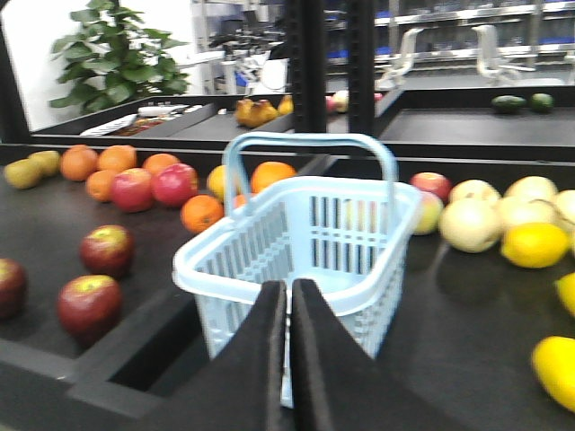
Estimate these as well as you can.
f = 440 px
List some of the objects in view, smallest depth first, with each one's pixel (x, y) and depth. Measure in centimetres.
1. yellow lemon: [552, 359]; 41.9 cm
2. yellow lemon: [565, 285]; 52.7 cm
3. red apple: [88, 306]; 52.7 cm
4. yellow lemon: [535, 244]; 61.2 cm
5. light blue plastic basket: [350, 237]; 61.2 cm
6. red apple: [109, 250]; 67.2 cm
7. orange fruit: [200, 212]; 80.3 cm
8. red apple: [437, 183]; 80.8 cm
9. orange fruit: [266, 173]; 90.3 cm
10. red apple: [174, 185]; 93.2 cm
11. red apple: [131, 189]; 93.8 cm
12. orange fruit: [98, 185]; 102.8 cm
13. orange fruit: [154, 163]; 105.3 cm
14. orange fruit: [118, 158]; 115.7 cm
15. yellow lemon: [24, 173]; 118.8 cm
16. orange fruit: [78, 162]; 120.0 cm
17. green avocado: [538, 102]; 144.2 cm
18. green avocado: [502, 104]; 146.5 cm

